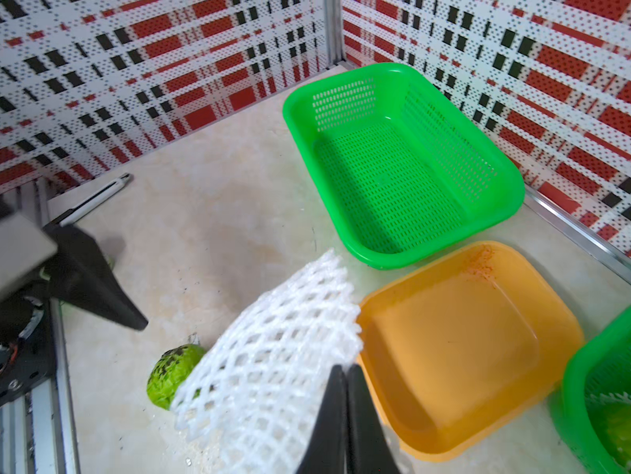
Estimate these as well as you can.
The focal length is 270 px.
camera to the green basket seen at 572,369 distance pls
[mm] About 230 millimeters.
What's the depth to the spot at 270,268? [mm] Around 431 millimeters.
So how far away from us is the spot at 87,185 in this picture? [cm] Approximately 57.4 centimeters.
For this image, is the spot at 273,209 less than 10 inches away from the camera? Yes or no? no
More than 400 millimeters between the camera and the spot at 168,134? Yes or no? yes
